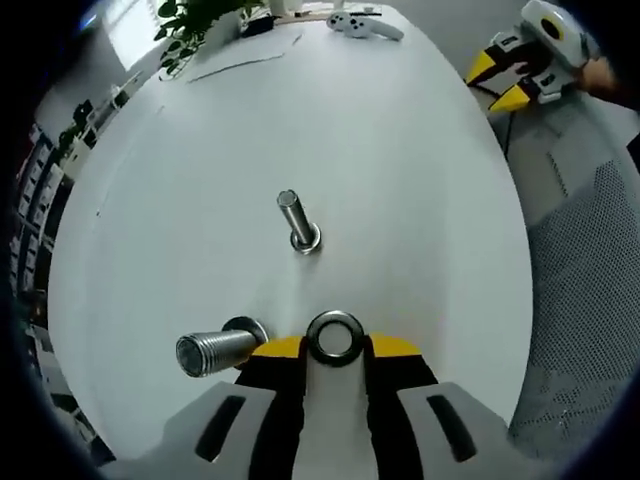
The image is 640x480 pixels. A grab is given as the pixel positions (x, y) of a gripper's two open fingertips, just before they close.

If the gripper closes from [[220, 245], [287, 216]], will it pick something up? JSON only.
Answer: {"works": false, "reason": "finger_hits_object"}

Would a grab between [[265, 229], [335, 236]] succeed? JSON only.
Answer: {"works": true}

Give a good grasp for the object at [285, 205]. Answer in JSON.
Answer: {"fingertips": [[270, 235], [327, 211]]}

